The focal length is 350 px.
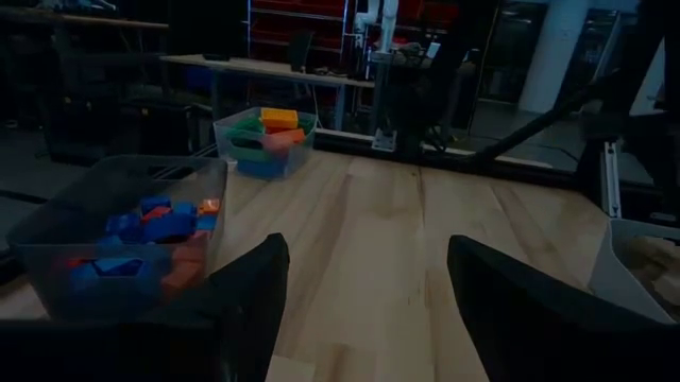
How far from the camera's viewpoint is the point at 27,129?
3051 mm

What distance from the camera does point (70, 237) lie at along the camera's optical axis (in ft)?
1.102

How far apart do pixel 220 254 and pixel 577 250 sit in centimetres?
47.4

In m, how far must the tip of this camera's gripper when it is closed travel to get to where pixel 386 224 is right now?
0.382

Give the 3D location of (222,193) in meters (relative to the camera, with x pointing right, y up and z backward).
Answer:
(-0.149, 0.001, -0.427)

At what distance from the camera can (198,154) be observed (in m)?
0.631

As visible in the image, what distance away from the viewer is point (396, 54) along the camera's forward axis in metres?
2.575

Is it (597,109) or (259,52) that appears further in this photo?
(259,52)

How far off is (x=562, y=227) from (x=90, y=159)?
306.2 cm

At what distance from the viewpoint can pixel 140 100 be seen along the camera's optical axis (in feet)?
7.967

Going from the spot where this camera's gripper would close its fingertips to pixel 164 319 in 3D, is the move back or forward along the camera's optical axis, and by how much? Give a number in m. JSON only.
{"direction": "back", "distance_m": 0.054}

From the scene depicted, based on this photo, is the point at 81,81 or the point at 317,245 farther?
the point at 81,81

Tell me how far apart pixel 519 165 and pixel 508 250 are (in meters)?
0.374

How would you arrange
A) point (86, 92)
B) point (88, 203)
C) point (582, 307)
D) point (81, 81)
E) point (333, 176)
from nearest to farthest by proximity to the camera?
1. point (582, 307)
2. point (88, 203)
3. point (333, 176)
4. point (86, 92)
5. point (81, 81)

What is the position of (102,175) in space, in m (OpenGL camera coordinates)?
(-0.277, 0.022, -0.394)

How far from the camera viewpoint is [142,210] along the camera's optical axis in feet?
1.245

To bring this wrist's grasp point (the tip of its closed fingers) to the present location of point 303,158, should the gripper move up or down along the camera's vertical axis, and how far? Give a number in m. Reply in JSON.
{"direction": "up", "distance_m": 0.088}

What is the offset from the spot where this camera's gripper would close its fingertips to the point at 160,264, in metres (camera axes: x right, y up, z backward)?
(-0.163, -0.040, -0.178)

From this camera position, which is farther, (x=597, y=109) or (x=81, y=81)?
(x=81, y=81)

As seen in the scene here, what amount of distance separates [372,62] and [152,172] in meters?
2.549

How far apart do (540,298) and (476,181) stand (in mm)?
665

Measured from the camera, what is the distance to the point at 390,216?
510 millimetres

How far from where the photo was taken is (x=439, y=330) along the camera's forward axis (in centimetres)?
31.6

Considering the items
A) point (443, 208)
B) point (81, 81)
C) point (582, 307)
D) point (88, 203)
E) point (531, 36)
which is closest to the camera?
point (582, 307)

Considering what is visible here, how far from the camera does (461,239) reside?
10.2cm

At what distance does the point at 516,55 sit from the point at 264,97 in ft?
10.245

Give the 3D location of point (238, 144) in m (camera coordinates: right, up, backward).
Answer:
(-0.171, 0.082, -0.567)
